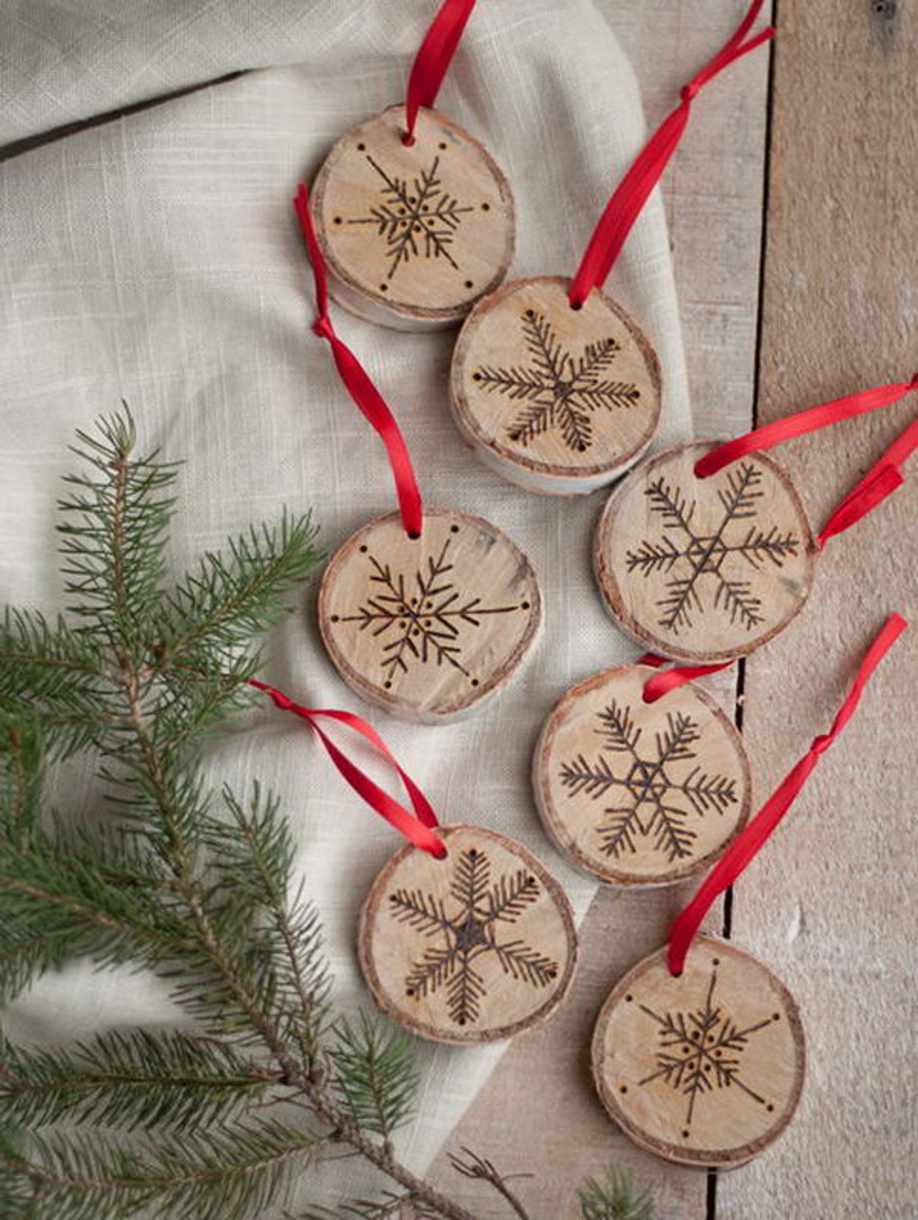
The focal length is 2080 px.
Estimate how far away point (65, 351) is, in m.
0.607
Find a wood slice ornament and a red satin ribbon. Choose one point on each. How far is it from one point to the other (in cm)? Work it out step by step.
Wood slice ornament: at (712, 1009), depth ≈ 60.3 cm
Red satin ribbon: at (774, 807), depth ≈ 60.7 cm
Offset in the image plane ≈ 6.1 cm
Depth offset = 60.7 - 60.3 = 0.4 cm
Total distance = √(offset in the image plane² + depth offset²) = √(6.1² + 0.4²) = 6.1 cm
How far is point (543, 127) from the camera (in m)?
0.630
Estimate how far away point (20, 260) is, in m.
0.604
